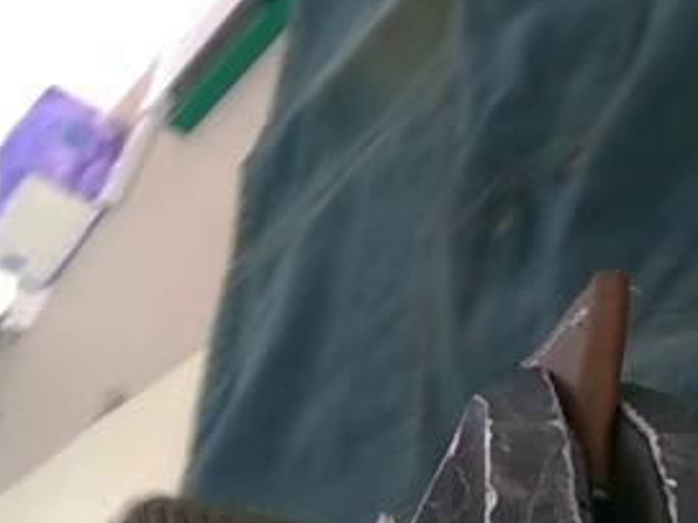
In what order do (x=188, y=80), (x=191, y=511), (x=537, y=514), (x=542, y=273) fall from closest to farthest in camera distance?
(x=537, y=514) → (x=191, y=511) → (x=542, y=273) → (x=188, y=80)

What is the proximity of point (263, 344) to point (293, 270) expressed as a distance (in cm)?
2.8

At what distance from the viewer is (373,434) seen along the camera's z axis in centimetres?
27.2

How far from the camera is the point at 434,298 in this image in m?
0.27

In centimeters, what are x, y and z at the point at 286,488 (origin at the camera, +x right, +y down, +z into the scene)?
(-1.8, 6.7, 30.4)

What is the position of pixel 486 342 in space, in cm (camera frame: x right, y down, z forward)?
(3.3, 2.0, 24.3)

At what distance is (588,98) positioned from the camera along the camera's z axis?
25.1cm

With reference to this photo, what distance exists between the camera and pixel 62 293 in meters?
0.76

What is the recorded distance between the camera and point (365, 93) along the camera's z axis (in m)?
0.39

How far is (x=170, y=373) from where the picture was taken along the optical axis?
1.549 feet

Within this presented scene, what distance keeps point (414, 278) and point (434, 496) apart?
0.22 metres

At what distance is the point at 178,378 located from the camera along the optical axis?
18.04 inches

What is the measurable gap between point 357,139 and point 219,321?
10.4 cm

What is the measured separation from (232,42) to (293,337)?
0.30 m

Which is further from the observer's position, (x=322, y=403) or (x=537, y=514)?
(x=322, y=403)

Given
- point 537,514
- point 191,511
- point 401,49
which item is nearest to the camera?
point 537,514

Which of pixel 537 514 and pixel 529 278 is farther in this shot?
pixel 529 278

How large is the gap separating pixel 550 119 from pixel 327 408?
10.8 centimetres

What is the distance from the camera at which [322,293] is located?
34.1 centimetres

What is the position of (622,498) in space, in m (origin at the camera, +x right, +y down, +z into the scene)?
(0.021, 0.019, 0.077)

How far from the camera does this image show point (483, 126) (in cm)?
29.1

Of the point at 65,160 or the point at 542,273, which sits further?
the point at 65,160
